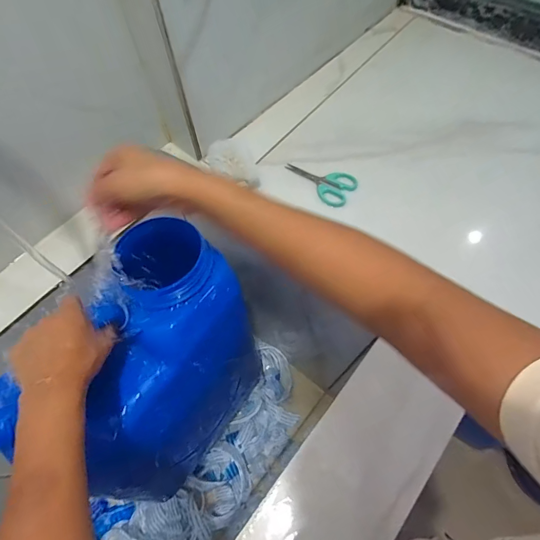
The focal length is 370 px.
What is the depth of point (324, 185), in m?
0.612
